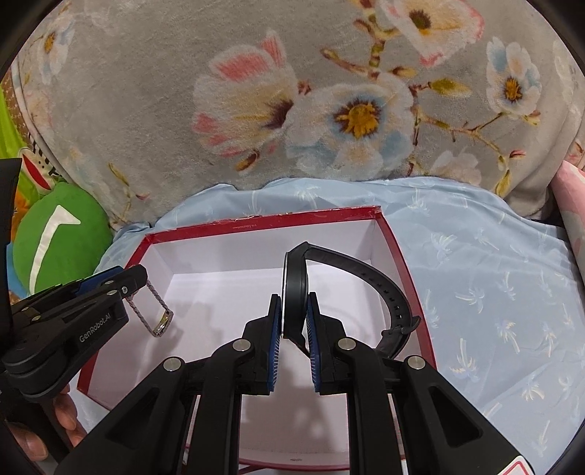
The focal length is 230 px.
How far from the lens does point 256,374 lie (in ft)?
0.209

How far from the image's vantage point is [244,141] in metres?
0.331

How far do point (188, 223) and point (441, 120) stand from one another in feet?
1.566

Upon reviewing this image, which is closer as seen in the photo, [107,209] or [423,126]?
[423,126]

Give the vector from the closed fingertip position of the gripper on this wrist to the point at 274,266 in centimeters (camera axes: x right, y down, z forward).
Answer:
(-2.8, -0.7, 18.9)

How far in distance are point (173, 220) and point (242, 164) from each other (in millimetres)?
177

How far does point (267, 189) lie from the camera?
347 mm

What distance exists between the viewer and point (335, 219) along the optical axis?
0.856 ft

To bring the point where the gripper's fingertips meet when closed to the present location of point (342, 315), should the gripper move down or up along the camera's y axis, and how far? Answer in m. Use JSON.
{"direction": "down", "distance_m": 0.045}

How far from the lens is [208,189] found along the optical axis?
1.342ft

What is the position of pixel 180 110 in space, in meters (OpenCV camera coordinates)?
(-0.176, -0.210, 0.274)

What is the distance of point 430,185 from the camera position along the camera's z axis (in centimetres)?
34.8

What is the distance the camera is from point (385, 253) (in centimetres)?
23.4

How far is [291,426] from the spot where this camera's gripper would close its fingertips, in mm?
145

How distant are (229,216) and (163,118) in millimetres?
207

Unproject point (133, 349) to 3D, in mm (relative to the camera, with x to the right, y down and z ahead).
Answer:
(-214, 138, 223)

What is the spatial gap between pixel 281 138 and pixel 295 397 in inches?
13.86

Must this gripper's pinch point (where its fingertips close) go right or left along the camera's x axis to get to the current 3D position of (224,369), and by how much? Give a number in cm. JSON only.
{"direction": "left", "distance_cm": 2.3}

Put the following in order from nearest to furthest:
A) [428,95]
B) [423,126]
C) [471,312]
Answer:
[471,312] → [428,95] → [423,126]

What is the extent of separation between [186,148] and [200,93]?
111 millimetres

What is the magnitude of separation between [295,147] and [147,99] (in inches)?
10.38

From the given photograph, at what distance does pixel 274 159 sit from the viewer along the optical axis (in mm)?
365

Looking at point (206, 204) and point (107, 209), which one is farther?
point (107, 209)

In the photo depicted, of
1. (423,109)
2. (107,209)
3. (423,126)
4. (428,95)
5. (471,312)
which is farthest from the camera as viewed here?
(107,209)

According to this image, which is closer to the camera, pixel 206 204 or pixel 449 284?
pixel 449 284

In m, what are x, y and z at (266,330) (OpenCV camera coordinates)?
(-0.011, 0.033, 0.083)

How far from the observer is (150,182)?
1.262 feet
